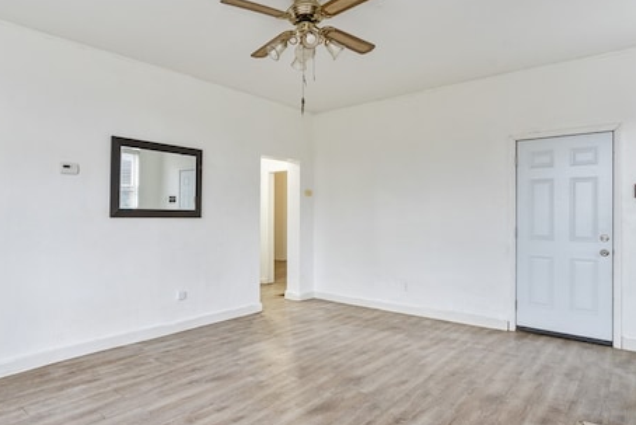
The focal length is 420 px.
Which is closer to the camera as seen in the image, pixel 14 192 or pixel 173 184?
pixel 14 192

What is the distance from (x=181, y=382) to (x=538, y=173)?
4145mm

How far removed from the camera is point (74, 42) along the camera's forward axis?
11.6ft

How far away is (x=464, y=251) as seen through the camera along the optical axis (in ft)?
17.0

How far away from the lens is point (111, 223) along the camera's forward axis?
3.82 metres

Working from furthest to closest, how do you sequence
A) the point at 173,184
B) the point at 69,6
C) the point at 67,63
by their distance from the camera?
the point at 173,184
the point at 67,63
the point at 69,6

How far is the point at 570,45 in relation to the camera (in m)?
4.15

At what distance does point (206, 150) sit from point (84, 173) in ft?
4.83

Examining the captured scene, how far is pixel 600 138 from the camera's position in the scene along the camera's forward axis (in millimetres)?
4443

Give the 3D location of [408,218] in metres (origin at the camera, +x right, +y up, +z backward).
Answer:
(1.13, -0.07, -5.57)

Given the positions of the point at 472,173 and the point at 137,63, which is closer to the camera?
the point at 137,63

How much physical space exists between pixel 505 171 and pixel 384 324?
219 cm

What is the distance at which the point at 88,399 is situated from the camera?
2.75m

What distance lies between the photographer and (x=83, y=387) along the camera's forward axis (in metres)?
2.92

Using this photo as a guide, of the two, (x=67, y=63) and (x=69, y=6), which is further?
(x=67, y=63)

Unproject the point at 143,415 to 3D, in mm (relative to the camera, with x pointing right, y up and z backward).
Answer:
(-1118, -1297, -2565)

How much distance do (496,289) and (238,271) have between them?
300cm

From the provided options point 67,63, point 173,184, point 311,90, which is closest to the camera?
point 67,63

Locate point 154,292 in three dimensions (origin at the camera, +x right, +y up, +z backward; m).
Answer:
(-1.71, -0.83, -4.21)

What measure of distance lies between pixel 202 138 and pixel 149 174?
2.79ft

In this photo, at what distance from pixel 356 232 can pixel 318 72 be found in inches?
93.2

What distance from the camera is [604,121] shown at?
4389 mm

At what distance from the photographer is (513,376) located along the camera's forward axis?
11.6 ft
